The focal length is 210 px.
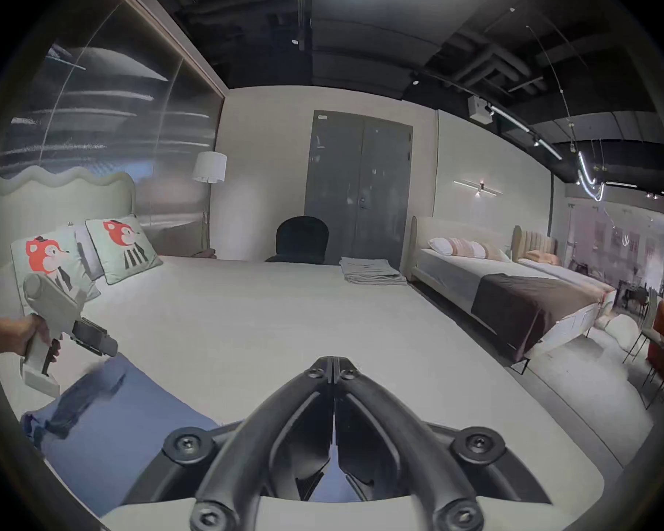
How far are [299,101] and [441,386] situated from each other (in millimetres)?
3266

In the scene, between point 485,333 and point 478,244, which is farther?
point 478,244

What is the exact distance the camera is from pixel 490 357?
1.365 feet

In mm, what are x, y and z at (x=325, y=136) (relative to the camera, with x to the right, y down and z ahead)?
(-100, -1739, 2458)

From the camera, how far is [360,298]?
79.1 cm

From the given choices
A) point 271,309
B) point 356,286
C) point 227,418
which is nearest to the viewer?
point 227,418

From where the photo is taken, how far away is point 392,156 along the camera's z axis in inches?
101.97

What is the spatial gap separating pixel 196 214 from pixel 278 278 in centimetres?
205.4

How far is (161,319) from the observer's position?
0.47 metres

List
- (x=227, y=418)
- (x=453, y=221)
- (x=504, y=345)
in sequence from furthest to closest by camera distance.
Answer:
(x=453, y=221) > (x=504, y=345) > (x=227, y=418)

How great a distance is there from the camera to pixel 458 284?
1.73m

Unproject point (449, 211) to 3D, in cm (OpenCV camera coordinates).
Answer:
(180.0, -83.8, 279.5)

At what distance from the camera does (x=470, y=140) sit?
253.5cm

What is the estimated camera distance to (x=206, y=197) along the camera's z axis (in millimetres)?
2388

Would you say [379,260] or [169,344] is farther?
[379,260]

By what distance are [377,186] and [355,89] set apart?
1.52 metres

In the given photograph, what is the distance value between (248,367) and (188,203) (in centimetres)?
241.7

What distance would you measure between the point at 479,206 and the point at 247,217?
3.59 m

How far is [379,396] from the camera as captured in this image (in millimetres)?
73

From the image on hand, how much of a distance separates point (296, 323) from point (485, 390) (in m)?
0.51

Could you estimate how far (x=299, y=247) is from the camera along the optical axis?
1841mm

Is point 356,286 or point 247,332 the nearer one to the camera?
point 247,332

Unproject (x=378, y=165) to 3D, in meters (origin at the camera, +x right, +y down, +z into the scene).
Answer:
(0.631, -1.381, 2.612)
